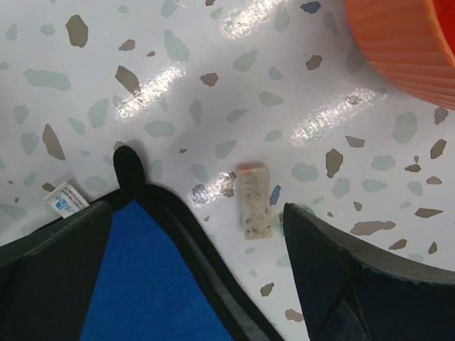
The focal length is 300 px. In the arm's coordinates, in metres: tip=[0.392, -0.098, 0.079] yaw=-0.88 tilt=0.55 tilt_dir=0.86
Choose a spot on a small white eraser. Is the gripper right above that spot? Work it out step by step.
Small white eraser: pixel (252, 177)
Where the gripper would land: (209, 164)
Offset right in the picture ≈ 0.030 m
Offset up in the picture ≈ -0.004 m
Picture right, in the arm's axes = (cos(yaw), sin(yaw)) = (cos(-0.88), sin(-0.88)) = (0.637, -0.771)
Picture up, in the arm's axes = (-sin(yaw), cos(yaw)) = (0.771, 0.637)
Move = offset right × picture right + offset up × picture up = 0.030 × (0.637, -0.771) + (-0.004) × (0.771, 0.637) = (0.016, -0.026) m
Target = tip + move = (0.392, -0.098) + (0.016, -0.026) = (0.408, -0.124) m
Length of the move = √(0.016² + (-0.026)²) = 0.031 m
Lined up (within 0.02 m)? 0.031 ≥ 0.02, so no
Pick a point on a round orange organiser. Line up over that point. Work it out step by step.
Round orange organiser: pixel (401, 11)
Where the gripper would land: (209, 164)
Offset right in the picture ≈ 0.075 m
Offset up in the picture ≈ 0.086 m
Picture right, in the arm's axes = (cos(yaw), sin(yaw)) = (cos(-0.88), sin(-0.88)) = (0.637, -0.771)
Picture up, in the arm's axes = (-sin(yaw), cos(yaw)) = (0.771, 0.637)
Move = offset right × picture right + offset up × picture up = 0.075 × (0.637, -0.771) + 0.086 × (0.771, 0.637) = (0.114, -0.003) m
Target = tip + move = (0.392, -0.098) + (0.114, -0.003) = (0.506, -0.101) m
Length of the move = √(0.114² + (-0.003)²) = 0.114 m
Lined up before the move (within 0.02 m)? 0.114 ≥ 0.02, so no
